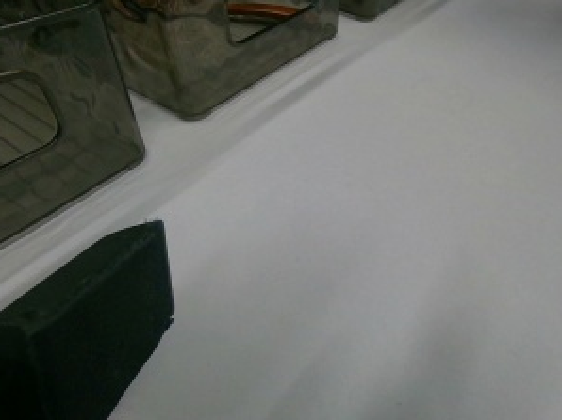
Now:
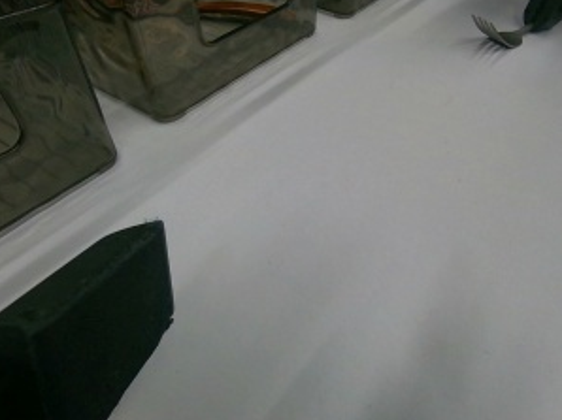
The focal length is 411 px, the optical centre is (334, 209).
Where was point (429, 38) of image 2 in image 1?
[450, 41]
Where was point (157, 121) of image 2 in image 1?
[183, 119]
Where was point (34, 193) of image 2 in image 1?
[67, 187]
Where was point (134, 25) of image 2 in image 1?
[167, 25]
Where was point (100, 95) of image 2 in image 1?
[130, 93]
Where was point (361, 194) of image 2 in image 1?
[384, 195]
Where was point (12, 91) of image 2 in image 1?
[50, 88]
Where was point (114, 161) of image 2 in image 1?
[142, 157]
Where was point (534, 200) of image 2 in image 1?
[559, 204]
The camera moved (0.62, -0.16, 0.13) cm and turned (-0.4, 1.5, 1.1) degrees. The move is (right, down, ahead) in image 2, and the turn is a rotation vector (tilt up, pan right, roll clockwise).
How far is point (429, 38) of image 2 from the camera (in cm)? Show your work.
In image 1: (450, 41)
Lens distortion: small
With the camera's turn undone = (450, 41) rotated by (0.4, -1.5, -1.1) degrees = (436, 37)
Disparity in x = 436 - 429 = 7 px, too small to triangulate
Depth by eye ≈ 32.0 cm
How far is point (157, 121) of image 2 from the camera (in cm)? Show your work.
In image 1: (183, 119)
Lens distortion: small
With the camera's turn undone = (183, 119) rotated by (0.4, -1.5, -1.1) degrees = (169, 118)
Disparity in x = 169 - 157 = 12 px
Pixels from centre = 169 - 334 = -165 px
Depth = (focal length · move right - pixels from centre · move ahead) / disparity = (411 · 0.62 - (-165) · 0.13) / 12 = (254.82 - (-21.45)) / 12 = 276.27 / 12 = 23.0 cm
